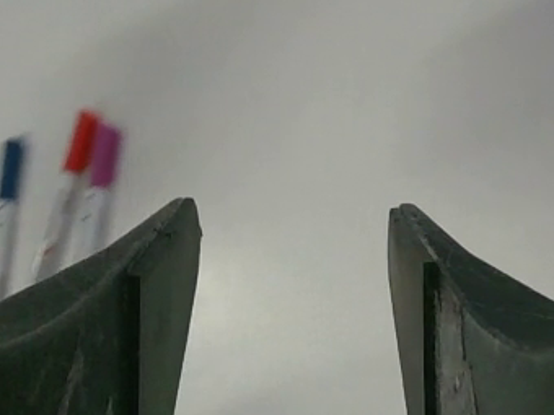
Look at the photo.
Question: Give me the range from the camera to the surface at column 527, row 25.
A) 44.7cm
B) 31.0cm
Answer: B

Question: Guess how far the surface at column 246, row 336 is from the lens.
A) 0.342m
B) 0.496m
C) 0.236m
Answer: A

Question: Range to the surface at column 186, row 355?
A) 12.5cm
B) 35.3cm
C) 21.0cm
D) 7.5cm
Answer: B

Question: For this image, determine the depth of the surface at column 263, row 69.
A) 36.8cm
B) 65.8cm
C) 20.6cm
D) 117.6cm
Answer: A

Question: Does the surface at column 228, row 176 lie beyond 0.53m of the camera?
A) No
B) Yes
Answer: A

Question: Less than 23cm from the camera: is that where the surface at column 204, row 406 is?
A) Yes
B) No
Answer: B

